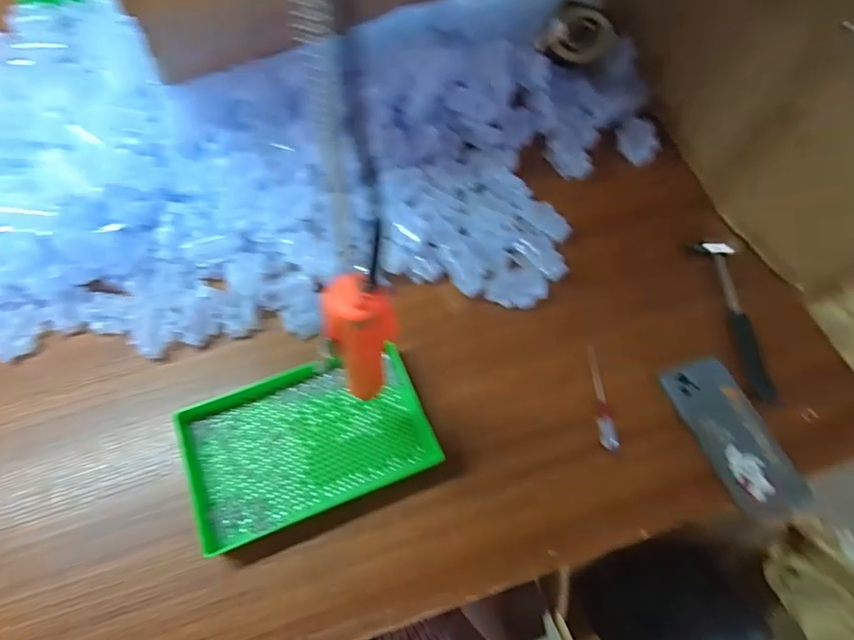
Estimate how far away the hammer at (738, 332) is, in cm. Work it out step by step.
Opposite edges: (707, 240), (774, 403)
Actual span across the view ≈ 20.8 cm
Apparent span = √((774 − 707)² + (403 − 240)²) = 176 px
Focal length ≈ 480 px
Distance from the camera = focal length × actual span / apparent span = 480 × 20.8 / 176 = 56.7 cm
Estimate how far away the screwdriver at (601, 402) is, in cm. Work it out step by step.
Opposite edges: (587, 349), (613, 452)
Actual span across the view ≈ 11.7 cm
Apparent span = √((613 − 587)² + (452 − 349)²) = 106 px
Distance from the camera = focal length × actual span / apparent span = 480 × 11.7 / 106 = 53.0 cm
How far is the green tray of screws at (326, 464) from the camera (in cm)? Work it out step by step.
Opposite edges: (189, 488), (422, 402)
Actual span across the view ≈ 26.2 cm
Apparent span = √((422 − 189)² + (488 − 402)²) = 248 px
Distance from the camera = focal length × actual span / apparent span = 480 × 26.2 / 248 = 50.7 cm
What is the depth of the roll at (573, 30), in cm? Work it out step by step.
Opposite edges: (595, 7), (564, 64)
Actual span across the view ≈ 9.5 cm
Apparent span = √((595 − 564)² + (64 − 7)²) = 65 px
Distance from the camera = focal length × actual span / apparent span = 480 × 9.5 / 65 = 70.2 cm
